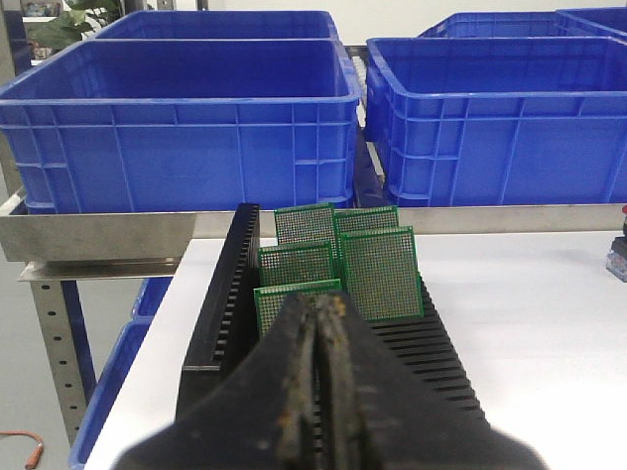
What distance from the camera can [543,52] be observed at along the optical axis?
82.3 cm

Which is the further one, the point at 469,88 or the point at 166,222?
the point at 469,88

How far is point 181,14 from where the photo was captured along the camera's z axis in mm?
1060

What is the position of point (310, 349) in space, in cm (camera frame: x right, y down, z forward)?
(-0.1, 2.5, 10.6)

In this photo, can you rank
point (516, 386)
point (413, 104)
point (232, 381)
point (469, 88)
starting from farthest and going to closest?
point (469, 88) → point (413, 104) → point (516, 386) → point (232, 381)

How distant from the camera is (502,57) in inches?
32.46

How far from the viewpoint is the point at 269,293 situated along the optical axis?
33.4cm

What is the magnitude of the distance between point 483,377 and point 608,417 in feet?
0.282

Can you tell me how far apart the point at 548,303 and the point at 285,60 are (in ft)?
1.831

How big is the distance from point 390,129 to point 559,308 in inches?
11.32

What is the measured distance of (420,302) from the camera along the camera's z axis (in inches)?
16.01

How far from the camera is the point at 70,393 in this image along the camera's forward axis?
2.900ft

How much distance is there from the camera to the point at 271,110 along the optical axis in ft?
1.792

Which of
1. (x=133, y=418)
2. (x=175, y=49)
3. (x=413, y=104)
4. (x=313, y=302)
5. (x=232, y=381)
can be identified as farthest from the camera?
(x=175, y=49)

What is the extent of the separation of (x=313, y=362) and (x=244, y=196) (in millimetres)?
518

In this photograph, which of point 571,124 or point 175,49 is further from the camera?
point 175,49

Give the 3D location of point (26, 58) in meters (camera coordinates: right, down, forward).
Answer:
(-0.410, -0.253, 0.690)

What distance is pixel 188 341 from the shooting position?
435 mm

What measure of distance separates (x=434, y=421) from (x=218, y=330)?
235 mm

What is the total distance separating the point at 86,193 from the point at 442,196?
44.5 cm

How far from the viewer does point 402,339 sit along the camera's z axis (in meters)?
0.383

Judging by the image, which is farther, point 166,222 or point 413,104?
point 166,222

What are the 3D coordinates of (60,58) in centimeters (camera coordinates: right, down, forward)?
(-36.6, -25.6, 69.9)
